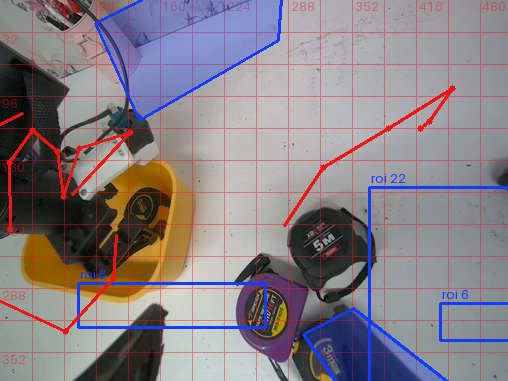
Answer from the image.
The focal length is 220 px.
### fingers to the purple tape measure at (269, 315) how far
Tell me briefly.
14.0 centimeters, roughly.

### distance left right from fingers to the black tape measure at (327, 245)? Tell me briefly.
Roughly 8.1 centimeters right.

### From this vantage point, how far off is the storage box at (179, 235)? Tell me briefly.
27.3 centimeters or so.

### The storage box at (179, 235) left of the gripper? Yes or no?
Yes

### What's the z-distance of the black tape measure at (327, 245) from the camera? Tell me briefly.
Maybe 21.5 centimeters.

